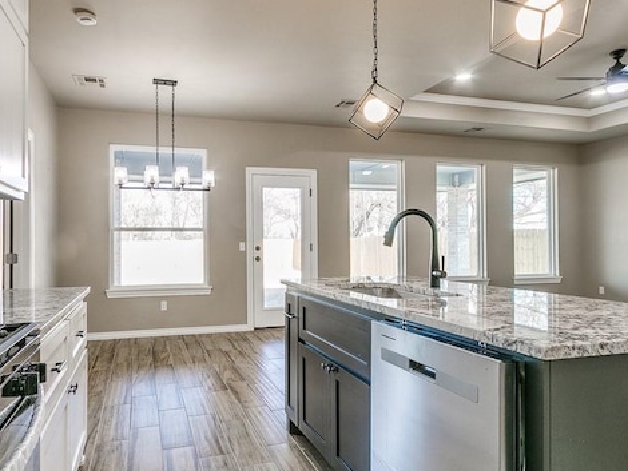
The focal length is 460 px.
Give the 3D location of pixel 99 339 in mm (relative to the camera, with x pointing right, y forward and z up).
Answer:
(-2498, 5287, -1209)

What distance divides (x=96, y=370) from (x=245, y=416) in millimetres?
1767

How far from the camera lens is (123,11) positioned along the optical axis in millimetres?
3035

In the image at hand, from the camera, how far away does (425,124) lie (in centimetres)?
612

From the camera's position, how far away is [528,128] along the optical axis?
639 centimetres

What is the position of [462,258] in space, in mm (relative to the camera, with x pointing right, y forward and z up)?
(2273, 7071, -341)

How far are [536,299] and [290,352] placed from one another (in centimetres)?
146

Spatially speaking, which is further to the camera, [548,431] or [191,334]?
[191,334]

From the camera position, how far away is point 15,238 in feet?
12.3

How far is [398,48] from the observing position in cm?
378

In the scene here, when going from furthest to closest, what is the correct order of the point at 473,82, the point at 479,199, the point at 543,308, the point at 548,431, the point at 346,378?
the point at 479,199, the point at 473,82, the point at 346,378, the point at 543,308, the point at 548,431

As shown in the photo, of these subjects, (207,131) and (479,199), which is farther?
(479,199)

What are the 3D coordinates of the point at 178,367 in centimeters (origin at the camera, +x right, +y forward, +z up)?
(-125, 419, -121)

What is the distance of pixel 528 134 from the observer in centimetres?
671

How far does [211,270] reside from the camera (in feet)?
19.0

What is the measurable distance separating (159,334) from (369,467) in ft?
14.1

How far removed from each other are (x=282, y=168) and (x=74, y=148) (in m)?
2.53

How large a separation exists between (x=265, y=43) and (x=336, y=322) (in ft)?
8.17

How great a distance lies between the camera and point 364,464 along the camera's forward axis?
1.86 metres

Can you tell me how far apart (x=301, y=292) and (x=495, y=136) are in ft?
17.9

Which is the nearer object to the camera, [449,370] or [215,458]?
[449,370]

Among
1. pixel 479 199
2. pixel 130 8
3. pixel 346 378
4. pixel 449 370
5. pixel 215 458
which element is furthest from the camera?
pixel 479 199

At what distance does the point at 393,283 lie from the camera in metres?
2.62
